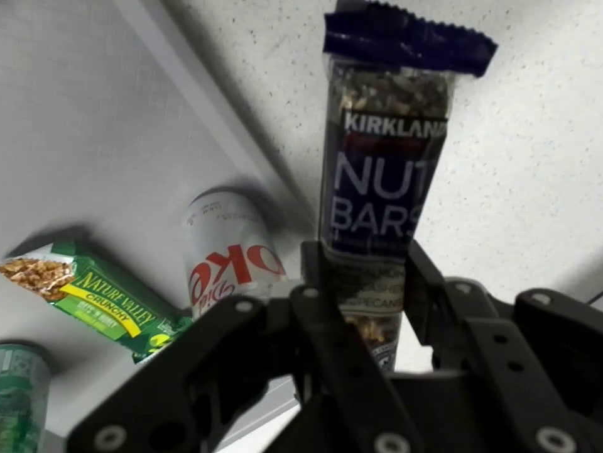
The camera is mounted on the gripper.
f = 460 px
Q1. what is distance between the nut bar near (x=381, y=179) and the surface at (x=472, y=59)
(Unit: millimeters) A rough figure will do.
A1. 38

Q2. The nut bar near (x=381, y=179) — depth? (Unit: millimeters) A rough figure will do.
A2. 132

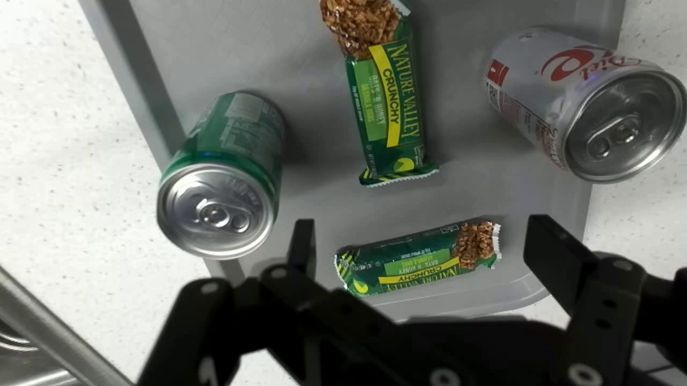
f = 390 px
Q3. what is distance between the surface at (x=131, y=57) and the green Nature Valley bar near (x=418, y=262)
(Unit: millimeters) A rough figure will do.
A3. 243

Q4. The green Nature Valley bar near (x=418, y=262) — depth? (Unit: millimeters) A rough figure will do.
A4. 311

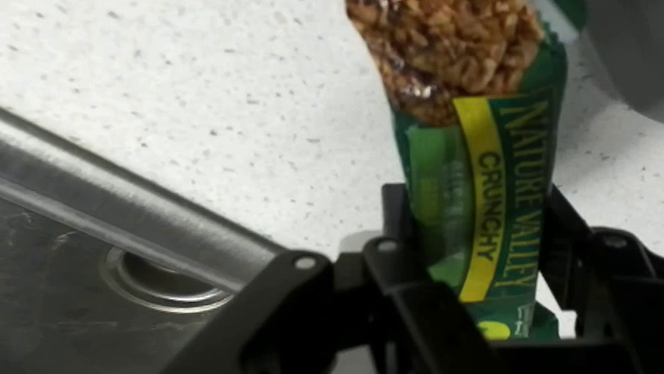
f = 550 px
Q5. what is distance between the surface at (x=260, y=262) and the green-wrapped Nature Valley bar near (x=478, y=135)
(Unit: millimeters) A rough figure will do.
A5. 164

Q6. The green-wrapped Nature Valley bar near (x=478, y=135) — depth? (Unit: millimeters) A rough figure will do.
A6. 129

